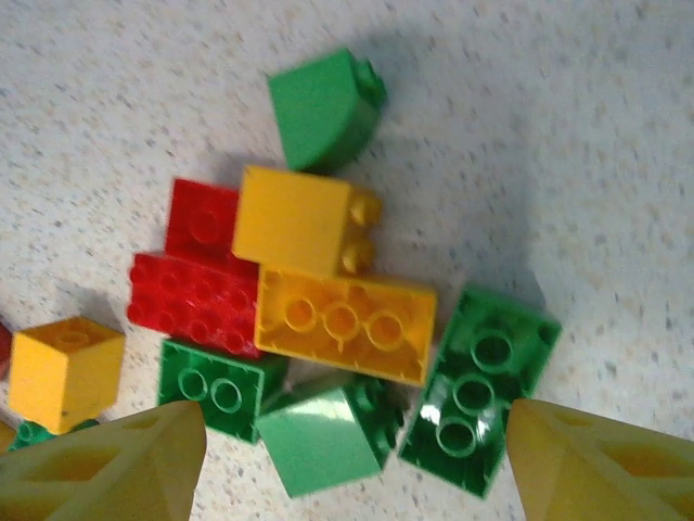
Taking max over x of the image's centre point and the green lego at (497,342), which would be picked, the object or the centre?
the object

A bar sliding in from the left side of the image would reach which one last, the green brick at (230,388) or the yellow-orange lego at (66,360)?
the green brick

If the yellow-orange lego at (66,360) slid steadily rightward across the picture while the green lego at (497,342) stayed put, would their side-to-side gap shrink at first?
yes

